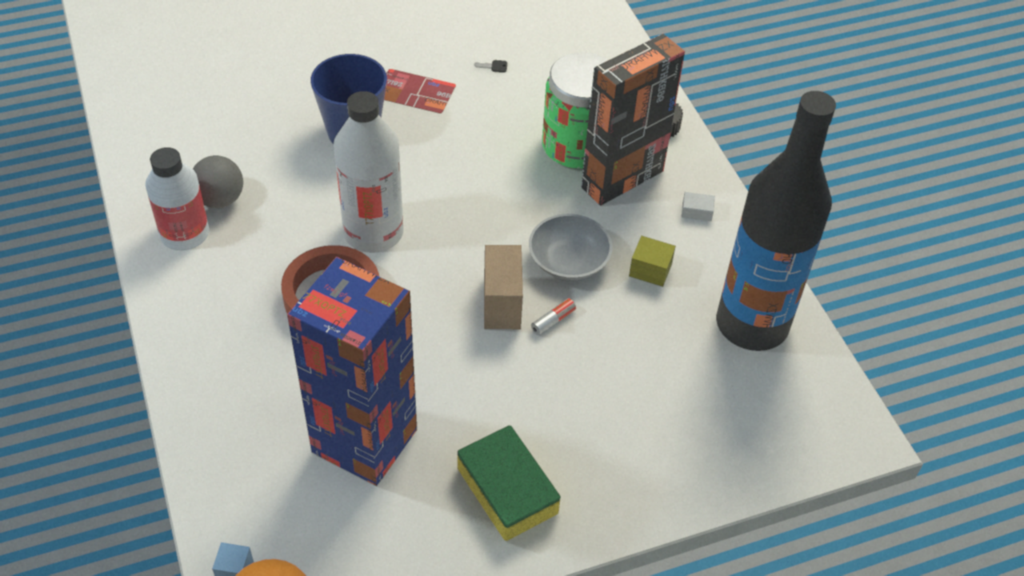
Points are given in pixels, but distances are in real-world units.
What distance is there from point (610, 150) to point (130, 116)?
560 mm

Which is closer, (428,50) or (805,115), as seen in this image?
(805,115)

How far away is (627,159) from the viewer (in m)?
1.347

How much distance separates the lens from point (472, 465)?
3.708 feet

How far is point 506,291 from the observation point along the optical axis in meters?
1.227

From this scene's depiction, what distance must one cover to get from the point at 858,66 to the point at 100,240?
168.4cm

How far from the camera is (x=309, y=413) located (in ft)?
3.645

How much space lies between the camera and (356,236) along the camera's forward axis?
4.296 feet

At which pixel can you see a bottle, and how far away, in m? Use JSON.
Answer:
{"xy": [369, 177], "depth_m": 1.236}

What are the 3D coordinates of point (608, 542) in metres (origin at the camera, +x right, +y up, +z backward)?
(0.086, -0.228, -1.120)

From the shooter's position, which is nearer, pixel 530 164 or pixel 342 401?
pixel 342 401

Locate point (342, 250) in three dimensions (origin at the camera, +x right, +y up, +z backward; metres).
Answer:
(-0.175, 0.038, -1.294)

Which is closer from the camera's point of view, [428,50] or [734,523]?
[734,523]

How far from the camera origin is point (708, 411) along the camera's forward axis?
121.2 centimetres

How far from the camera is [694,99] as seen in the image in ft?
9.020

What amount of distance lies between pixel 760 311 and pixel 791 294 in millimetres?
35

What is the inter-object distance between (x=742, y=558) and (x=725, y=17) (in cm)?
139.3

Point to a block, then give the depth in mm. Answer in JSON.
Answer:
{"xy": [231, 559], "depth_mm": 1069}

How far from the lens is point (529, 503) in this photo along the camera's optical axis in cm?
110.8
